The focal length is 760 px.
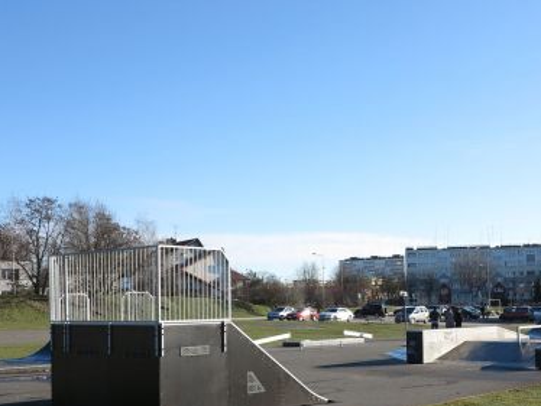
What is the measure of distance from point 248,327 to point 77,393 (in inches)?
1615

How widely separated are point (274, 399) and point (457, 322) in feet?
81.2

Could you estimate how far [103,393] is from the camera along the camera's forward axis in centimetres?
1225

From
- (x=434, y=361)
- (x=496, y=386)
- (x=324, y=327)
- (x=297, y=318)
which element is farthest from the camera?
(x=297, y=318)

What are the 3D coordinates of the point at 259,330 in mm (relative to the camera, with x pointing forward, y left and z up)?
(48136, 696, -8186)

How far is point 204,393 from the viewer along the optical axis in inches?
470

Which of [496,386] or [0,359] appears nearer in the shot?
[496,386]

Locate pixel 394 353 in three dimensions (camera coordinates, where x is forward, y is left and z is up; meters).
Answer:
(26.48, -4.38, -5.34)

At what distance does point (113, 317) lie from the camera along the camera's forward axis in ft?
40.9

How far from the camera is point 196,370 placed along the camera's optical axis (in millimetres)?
11877

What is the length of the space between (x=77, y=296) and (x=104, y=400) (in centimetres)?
205

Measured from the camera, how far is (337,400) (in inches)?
570

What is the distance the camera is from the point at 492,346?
2543 cm

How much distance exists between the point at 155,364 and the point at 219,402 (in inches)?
56.8

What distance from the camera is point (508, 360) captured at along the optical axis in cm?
2364

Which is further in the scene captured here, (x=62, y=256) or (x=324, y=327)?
(x=324, y=327)

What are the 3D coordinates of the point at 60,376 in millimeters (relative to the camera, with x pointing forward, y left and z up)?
(13093, 3673, -3035)

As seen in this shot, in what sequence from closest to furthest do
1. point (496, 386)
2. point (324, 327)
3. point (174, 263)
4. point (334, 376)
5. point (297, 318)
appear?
point (174, 263)
point (496, 386)
point (334, 376)
point (324, 327)
point (297, 318)

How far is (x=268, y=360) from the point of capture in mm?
13255

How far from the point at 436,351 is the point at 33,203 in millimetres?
63912

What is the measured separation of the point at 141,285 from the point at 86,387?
2047 mm

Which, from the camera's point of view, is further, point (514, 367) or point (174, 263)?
point (514, 367)

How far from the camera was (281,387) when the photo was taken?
13376 mm
